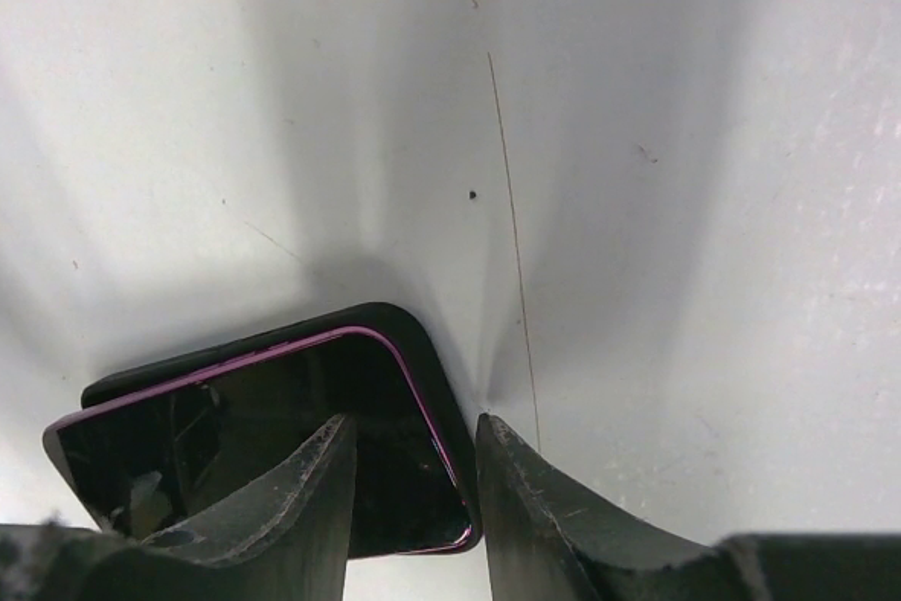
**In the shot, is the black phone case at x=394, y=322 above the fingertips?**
yes

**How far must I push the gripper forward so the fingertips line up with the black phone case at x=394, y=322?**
0.8 in

